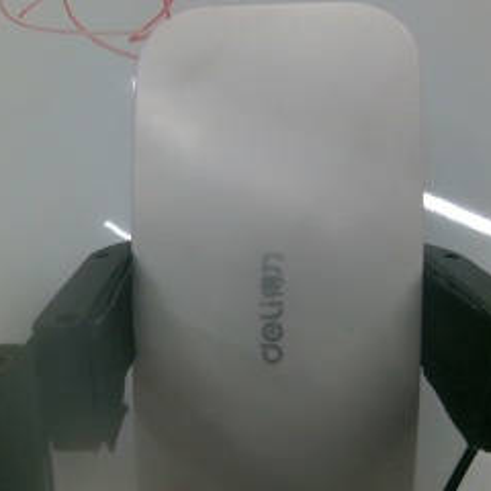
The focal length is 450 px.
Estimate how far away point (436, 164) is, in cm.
15.4
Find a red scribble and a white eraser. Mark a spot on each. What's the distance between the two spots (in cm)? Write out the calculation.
Red scribble: pixel (82, 31), depth ≈ 19.4 cm
White eraser: pixel (277, 248), depth ≈ 8.7 cm
Difference in the image plane ≈ 12.0 cm
Depth difference = 19.4 − 8.7 = 10.7 cm
Distance = √(difference in the image plane² + depth difference²) = √(12.0² + 10.7²) = 16.1 cm
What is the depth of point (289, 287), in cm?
8.7
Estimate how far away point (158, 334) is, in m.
0.09
